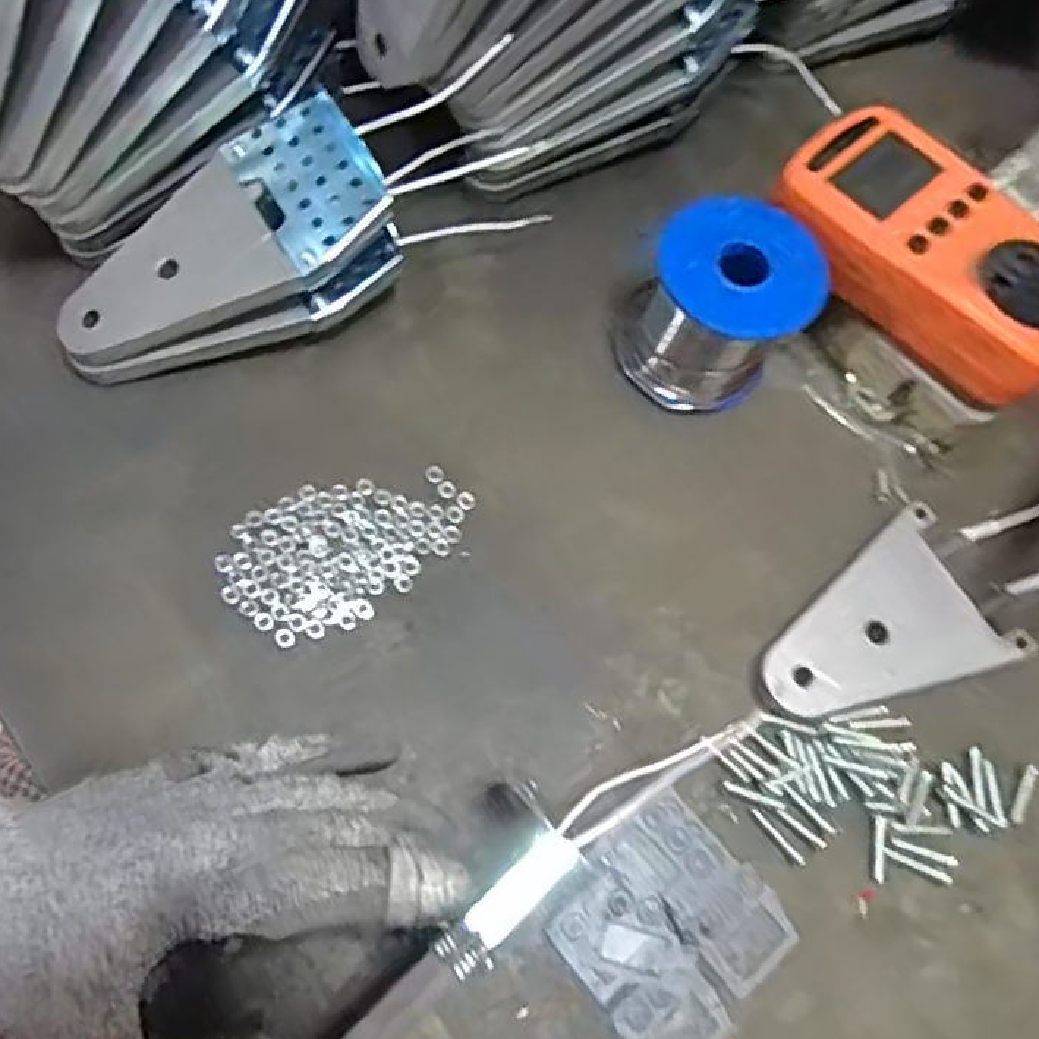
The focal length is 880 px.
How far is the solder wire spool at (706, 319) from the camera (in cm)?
36.2
